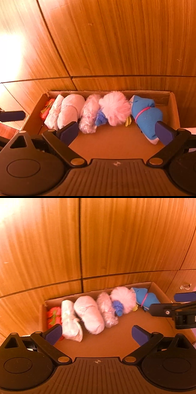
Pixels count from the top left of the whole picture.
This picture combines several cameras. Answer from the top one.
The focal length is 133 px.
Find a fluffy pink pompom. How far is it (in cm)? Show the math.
Location: (114, 109)
Endpoints: (104, 115), (128, 100)
Span in pixels = √((128 - 104)² + (115 - 100)²) = 28 px
True span ≈ 5.3 cm
Depth = focal length × true span / span in pixels = 133 × 5.3 / 28 = 25.2 cm
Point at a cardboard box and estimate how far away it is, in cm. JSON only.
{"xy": [174, 113], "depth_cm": 21.6}
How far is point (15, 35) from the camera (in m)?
0.18
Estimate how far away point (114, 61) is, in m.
0.22
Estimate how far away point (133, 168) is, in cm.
5.1
